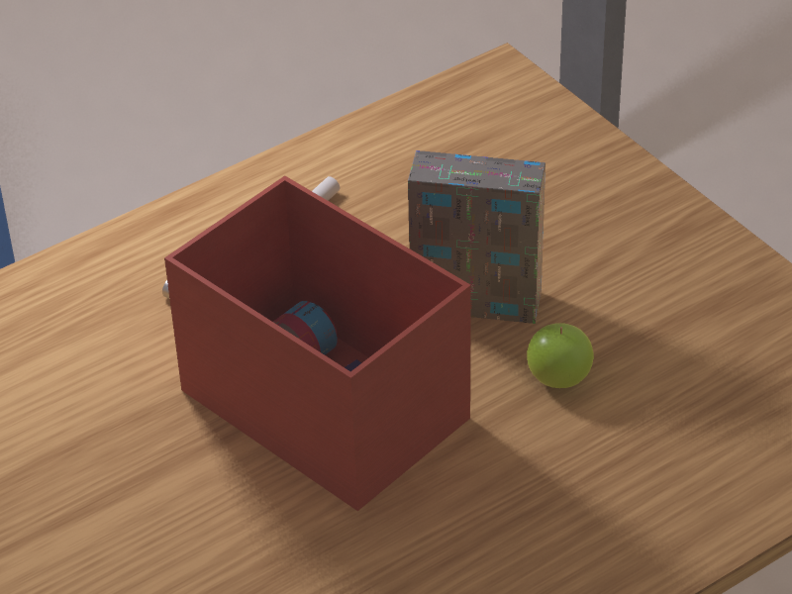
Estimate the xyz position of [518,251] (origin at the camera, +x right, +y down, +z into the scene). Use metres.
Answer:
(0.151, -0.056, 2.601)

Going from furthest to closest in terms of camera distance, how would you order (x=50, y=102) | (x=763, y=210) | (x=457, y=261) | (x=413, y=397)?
(x=50, y=102), (x=763, y=210), (x=457, y=261), (x=413, y=397)

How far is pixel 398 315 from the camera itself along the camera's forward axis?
253.8cm

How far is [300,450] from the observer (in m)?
2.474

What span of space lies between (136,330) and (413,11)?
6.941 feet

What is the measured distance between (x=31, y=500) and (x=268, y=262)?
413 mm

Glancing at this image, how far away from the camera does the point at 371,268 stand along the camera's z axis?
8.284 ft

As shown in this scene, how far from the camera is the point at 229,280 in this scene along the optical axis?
2564 mm

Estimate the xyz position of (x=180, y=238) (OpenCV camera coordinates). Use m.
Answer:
(-0.288, -0.079, 2.817)

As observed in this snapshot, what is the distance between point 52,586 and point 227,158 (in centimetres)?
200.6

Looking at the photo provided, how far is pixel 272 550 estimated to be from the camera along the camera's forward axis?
2.412 m

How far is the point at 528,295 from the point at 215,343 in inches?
16.48

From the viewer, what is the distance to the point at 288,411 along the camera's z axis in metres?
2.443

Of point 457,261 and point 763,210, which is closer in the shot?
point 457,261

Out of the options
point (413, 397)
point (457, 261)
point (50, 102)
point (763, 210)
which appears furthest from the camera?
point (50, 102)

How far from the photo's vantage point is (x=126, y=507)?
2466mm

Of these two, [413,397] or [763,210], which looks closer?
[413,397]

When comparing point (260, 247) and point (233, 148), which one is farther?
point (233, 148)

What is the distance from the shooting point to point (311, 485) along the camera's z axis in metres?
2.485

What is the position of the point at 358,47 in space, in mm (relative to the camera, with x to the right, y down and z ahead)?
(-81, -542, 4565)

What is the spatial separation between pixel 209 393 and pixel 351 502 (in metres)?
0.238

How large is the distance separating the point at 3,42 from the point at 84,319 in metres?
2.043

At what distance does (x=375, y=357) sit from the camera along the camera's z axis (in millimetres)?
2326
